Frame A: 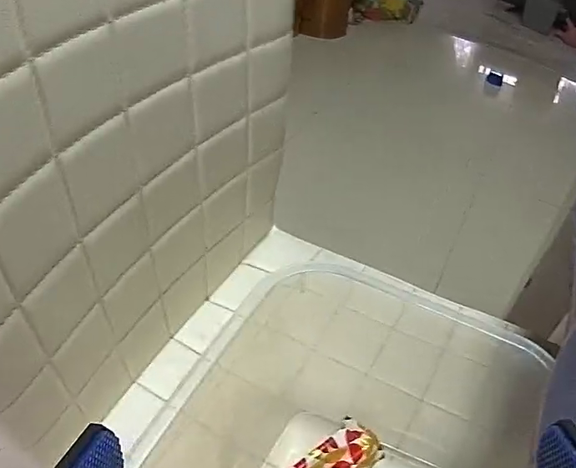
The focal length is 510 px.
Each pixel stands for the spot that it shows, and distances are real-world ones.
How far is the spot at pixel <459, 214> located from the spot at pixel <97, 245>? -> 1.19 metres.
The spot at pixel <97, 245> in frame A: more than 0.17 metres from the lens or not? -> Yes.
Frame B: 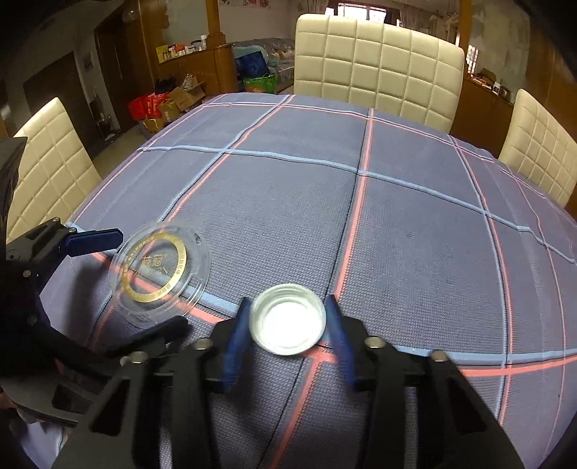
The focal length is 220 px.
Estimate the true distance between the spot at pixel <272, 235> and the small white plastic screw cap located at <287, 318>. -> 0.06 metres.
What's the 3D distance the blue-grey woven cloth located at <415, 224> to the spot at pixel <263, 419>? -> 0.18 metres.
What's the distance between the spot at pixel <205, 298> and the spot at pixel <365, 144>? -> 0.24 metres.
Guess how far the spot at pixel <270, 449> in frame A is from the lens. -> 0.40 metres.
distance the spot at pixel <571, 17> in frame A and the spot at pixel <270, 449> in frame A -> 3.23 metres.
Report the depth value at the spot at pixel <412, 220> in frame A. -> 1.33 metres.
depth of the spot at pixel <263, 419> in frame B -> 0.09 metres.
